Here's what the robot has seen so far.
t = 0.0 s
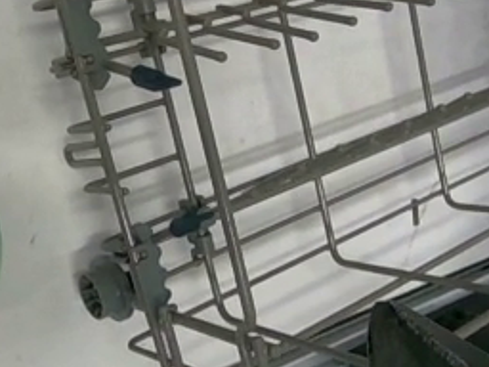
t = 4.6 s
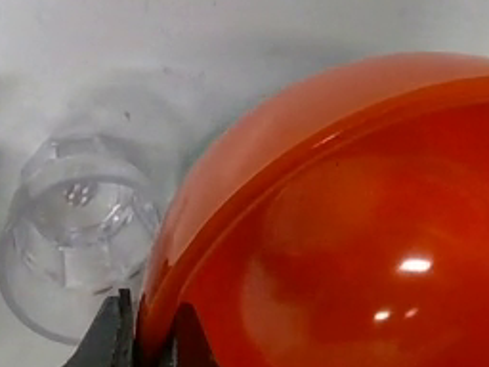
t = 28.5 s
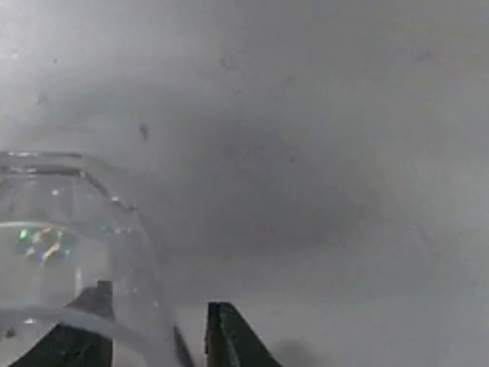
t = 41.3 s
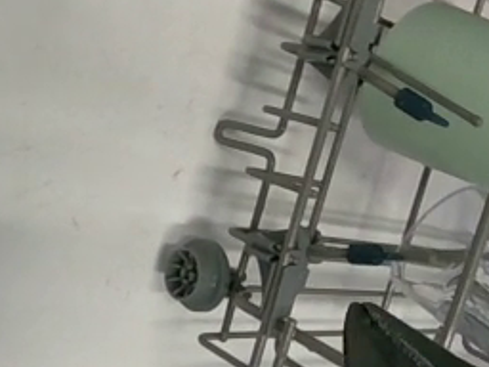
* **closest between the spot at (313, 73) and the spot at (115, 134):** The spot at (115, 134).
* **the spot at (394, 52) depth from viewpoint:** 36.2 cm.
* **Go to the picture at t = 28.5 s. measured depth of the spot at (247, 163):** 17.6 cm.
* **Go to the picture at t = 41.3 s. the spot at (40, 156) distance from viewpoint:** 31.9 cm.
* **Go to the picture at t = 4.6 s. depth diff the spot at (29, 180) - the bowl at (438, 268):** 11.2 cm.
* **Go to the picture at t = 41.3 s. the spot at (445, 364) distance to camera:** 10.8 cm.
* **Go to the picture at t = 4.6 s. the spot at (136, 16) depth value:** 28.8 cm.
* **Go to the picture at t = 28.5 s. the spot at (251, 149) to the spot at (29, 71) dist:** 5.3 cm.
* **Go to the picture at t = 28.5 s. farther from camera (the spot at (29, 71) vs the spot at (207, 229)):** The spot at (207, 229).
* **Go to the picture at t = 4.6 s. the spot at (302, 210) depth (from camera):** 18.0 cm.
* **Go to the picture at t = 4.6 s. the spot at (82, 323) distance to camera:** 33.2 cm.
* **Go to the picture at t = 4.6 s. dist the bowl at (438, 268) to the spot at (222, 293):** 5.5 cm.
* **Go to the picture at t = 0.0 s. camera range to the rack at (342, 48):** 50.8 cm.
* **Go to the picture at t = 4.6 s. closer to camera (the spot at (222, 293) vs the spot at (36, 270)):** The spot at (222, 293).
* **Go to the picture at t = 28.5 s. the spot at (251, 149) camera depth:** 17.5 cm.
